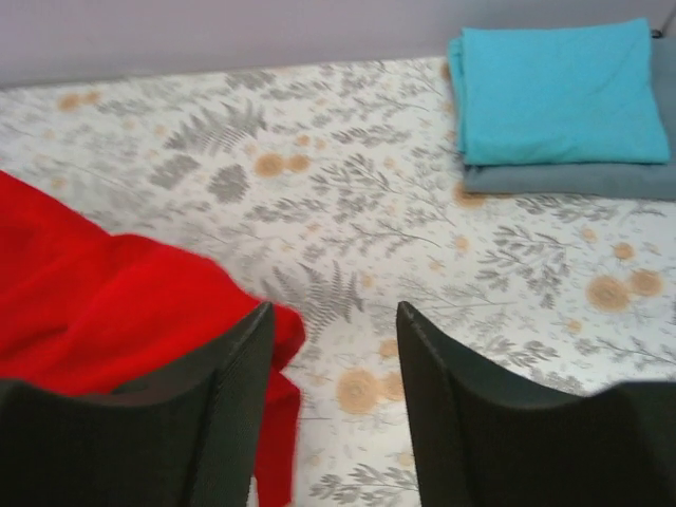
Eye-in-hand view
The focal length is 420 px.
**Question:** Let me know the depth of the folded teal t-shirt at (560,90). No need to be exact.
**Answer:** Somewhere near 19 inches.

**Question:** Work out how far the point at (341,172) is from the camera's viewpoint. No need to be exact.
**Answer:** It's about 21 inches away.

**Question:** What depth would a depth sensor at the camera report for the folded grey-blue t-shirt at (576,180)? No need to be exact.
**Answer:** Maybe 18 inches.

**Question:** Of the point at (300,128) and the point at (603,311), which has the smaller depth?
**Answer:** Closer: the point at (603,311)

**Question:** What's the distance between the point at (58,76) and the point at (143,165)? No need to be exact.
**Answer:** Close to 11 inches.

**Question:** I'm checking: the point at (267,325) further than 8 inches from the camera?
**Answer:** no

